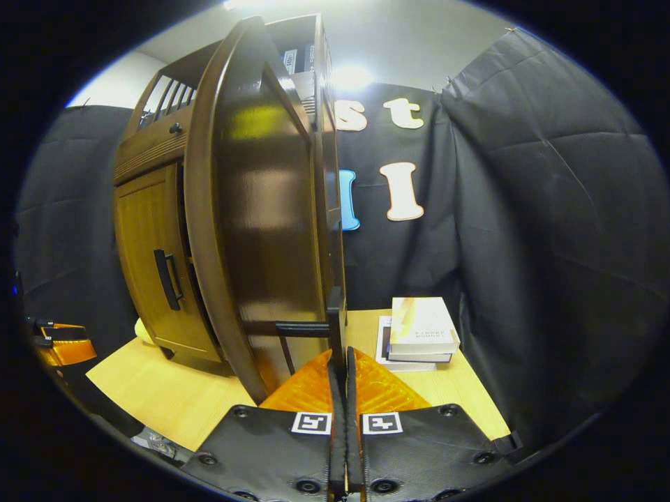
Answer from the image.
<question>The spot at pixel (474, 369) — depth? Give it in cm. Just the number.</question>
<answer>71.3</answer>
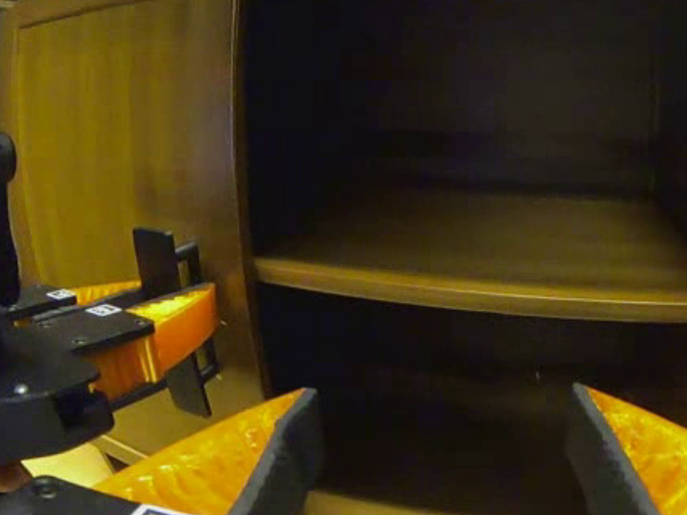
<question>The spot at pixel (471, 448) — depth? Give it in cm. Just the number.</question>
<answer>49.0</answer>
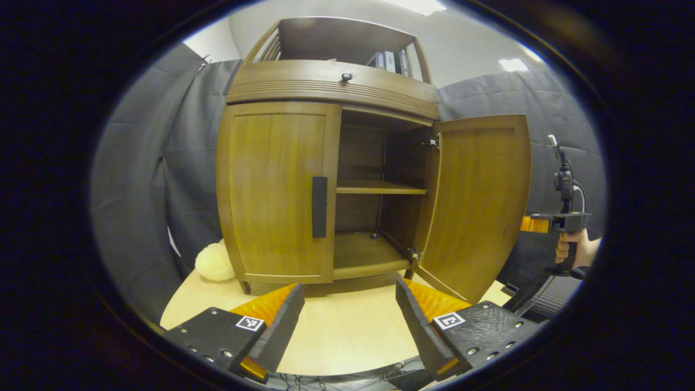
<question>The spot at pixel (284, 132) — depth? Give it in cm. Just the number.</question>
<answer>33.5</answer>
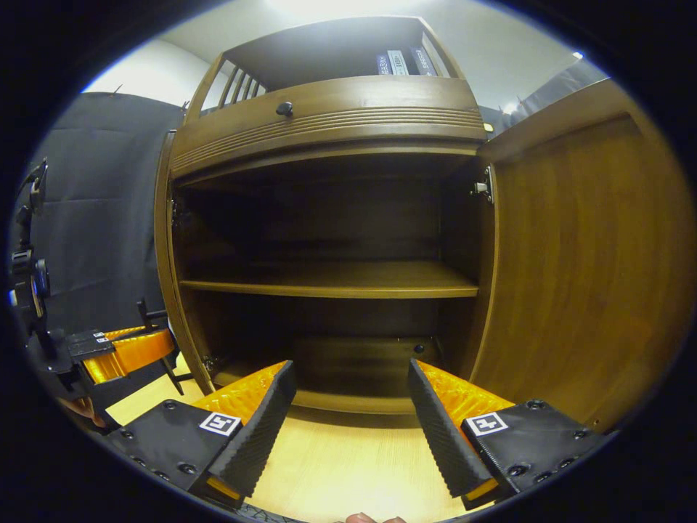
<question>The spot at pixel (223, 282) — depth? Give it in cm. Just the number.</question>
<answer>36.8</answer>
